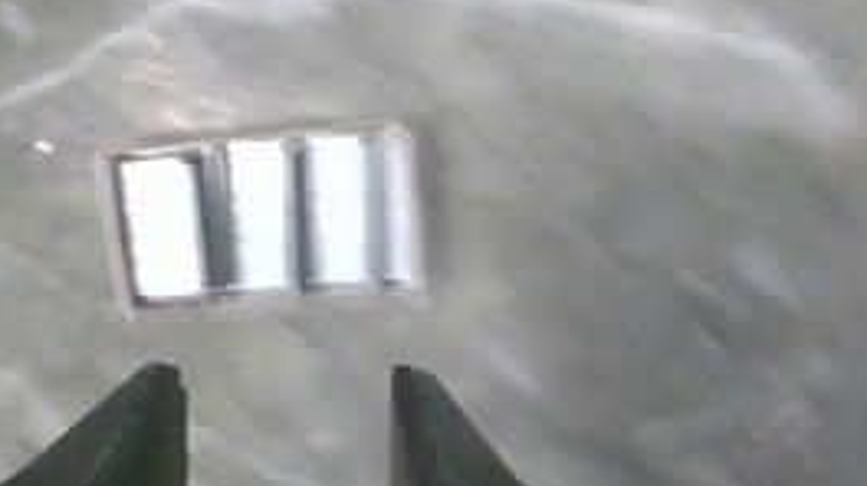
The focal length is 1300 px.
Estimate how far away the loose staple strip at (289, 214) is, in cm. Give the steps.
Real size ≈ 5.7 cm
Opposite edges: (109, 228), (417, 205)
Apparent size = √((417 − 109)² + (228 − 205)²) = 309 px
Distance = focal length × real size / apparent size = 1300 × 5.7 / 309 = 24.0 cm
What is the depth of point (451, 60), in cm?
22.1
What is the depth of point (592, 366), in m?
0.227
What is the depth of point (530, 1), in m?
0.216
